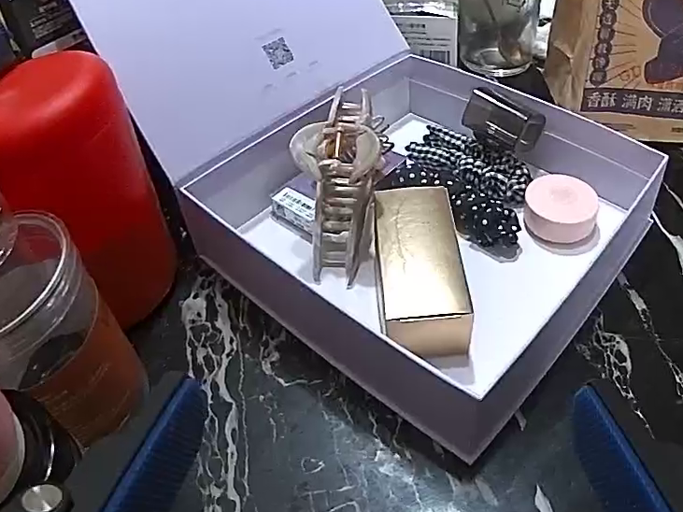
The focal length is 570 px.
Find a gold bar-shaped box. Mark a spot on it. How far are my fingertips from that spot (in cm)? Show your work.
Where the fingertips would meet: pixel (381, 377), depth ~ 13.1 cm
Gold bar-shaped box: pixel (419, 269), depth ~ 30.0 cm
Ahead = object depth - fingertip depth = 30.0 - 13.1 = 16.9 cm
Right of the fingertips ~ 2.0 cm
Down from the fingertips ~ -1.3 cm
Distance = sqrt(ahead**2 + right**2 + down**2) = sqrt(16.9**2 + 2.0**2 + (-1.3)**2) = 17.1 cm
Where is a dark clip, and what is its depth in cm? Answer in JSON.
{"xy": [501, 118], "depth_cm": 37.1}
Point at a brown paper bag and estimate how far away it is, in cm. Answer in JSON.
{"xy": [661, 7], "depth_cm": 36.7}
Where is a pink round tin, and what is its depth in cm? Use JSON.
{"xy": [562, 208], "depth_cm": 35.4}
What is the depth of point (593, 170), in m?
0.38
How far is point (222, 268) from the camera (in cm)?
35.4
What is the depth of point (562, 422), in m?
0.27
